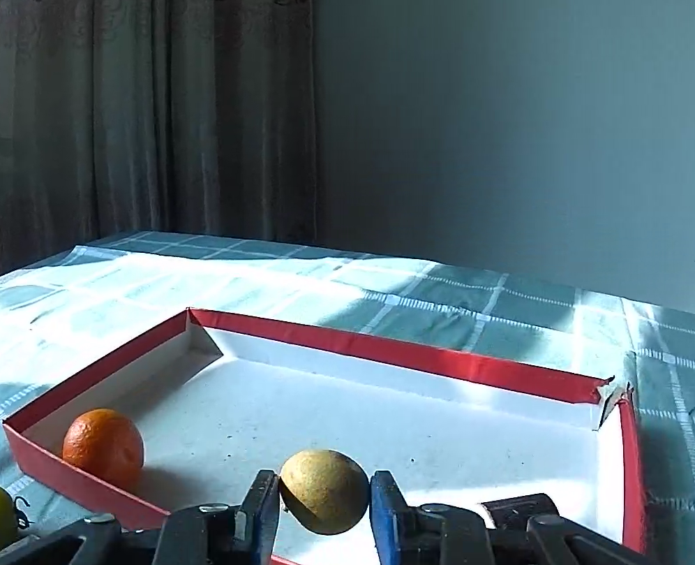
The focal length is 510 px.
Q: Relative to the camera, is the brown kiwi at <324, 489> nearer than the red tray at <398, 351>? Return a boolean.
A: true
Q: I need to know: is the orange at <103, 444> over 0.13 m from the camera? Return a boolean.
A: true
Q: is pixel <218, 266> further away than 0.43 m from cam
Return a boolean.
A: true
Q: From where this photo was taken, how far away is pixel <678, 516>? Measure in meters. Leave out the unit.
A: 0.222
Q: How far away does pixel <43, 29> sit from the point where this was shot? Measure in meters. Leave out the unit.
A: 0.855
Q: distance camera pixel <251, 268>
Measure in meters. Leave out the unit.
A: 0.599
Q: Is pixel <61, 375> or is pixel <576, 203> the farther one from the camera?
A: pixel <576, 203>
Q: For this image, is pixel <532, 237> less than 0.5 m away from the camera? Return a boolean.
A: false
